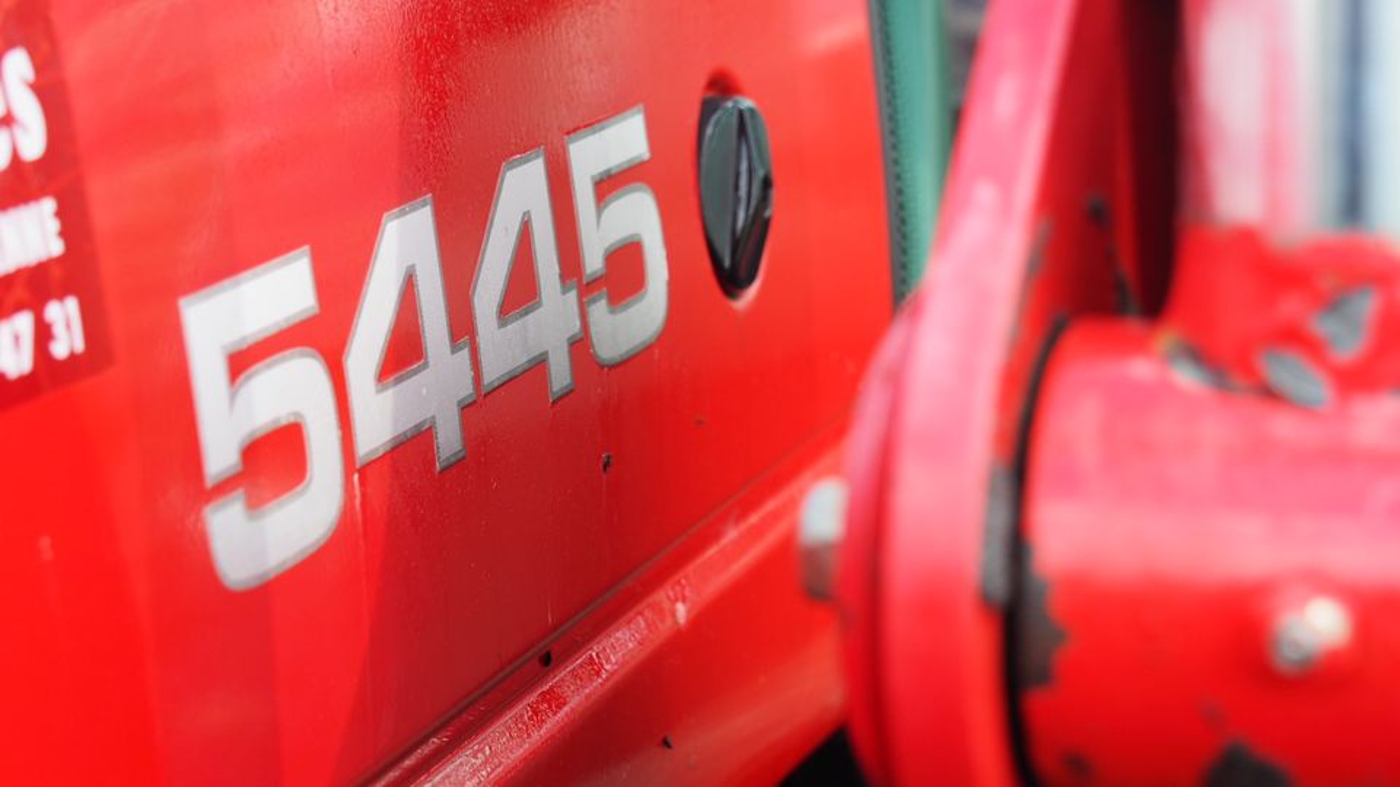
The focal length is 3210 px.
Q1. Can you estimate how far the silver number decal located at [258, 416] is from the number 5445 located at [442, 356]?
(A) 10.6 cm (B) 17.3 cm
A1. (A) 10.6 cm

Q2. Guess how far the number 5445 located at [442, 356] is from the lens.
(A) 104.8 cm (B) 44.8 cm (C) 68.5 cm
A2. (A) 104.8 cm

